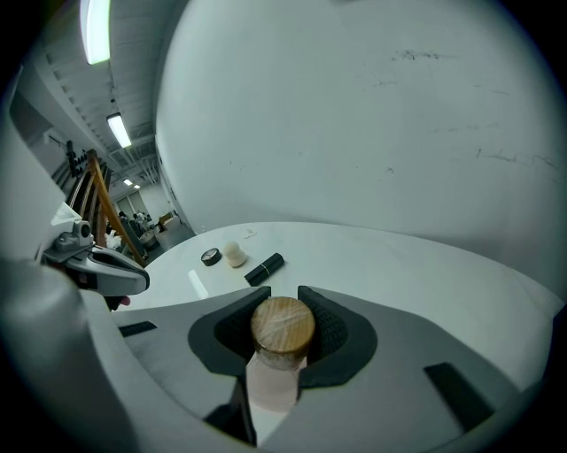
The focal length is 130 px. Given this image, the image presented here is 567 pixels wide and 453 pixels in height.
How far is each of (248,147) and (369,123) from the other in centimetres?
33.4

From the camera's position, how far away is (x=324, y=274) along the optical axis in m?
0.195

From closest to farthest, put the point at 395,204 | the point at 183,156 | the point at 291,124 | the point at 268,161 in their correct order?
the point at 395,204 < the point at 291,124 < the point at 268,161 < the point at 183,156

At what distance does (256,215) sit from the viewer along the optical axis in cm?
53.6

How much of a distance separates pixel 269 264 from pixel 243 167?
367mm

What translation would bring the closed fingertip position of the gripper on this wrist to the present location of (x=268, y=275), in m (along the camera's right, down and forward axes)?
(-0.018, 0.033, 0.113)

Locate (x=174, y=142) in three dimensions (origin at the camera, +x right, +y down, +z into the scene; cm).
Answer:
(-105.6, -79.6, 95.5)

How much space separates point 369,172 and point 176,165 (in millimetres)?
1772

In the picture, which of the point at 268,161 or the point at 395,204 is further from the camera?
the point at 268,161

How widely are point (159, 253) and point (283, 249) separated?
3805 mm

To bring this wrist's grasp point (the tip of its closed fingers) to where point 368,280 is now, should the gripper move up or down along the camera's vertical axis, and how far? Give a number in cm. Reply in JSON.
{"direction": "down", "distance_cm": 2.5}

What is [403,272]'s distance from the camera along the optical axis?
15.1 cm

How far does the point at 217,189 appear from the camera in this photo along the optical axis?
689 mm

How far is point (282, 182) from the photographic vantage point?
360mm

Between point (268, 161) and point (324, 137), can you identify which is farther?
point (268, 161)

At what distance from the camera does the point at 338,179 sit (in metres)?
0.253

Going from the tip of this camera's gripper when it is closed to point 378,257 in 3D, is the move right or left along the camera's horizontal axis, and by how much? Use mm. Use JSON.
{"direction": "right", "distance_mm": 162}

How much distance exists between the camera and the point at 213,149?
517mm

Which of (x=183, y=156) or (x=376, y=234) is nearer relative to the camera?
(x=376, y=234)

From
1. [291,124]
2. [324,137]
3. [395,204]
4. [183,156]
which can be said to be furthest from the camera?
[183,156]

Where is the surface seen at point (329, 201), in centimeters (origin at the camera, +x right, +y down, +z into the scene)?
(10.4, -5.5, 29.4)

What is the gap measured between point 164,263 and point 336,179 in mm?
566

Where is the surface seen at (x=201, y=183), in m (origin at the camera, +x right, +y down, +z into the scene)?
(-0.581, -0.296, 0.841)

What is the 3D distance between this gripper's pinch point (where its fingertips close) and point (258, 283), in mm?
116

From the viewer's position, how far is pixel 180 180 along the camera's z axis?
1389 mm

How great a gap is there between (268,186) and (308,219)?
161mm

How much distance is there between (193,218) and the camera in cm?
191.1
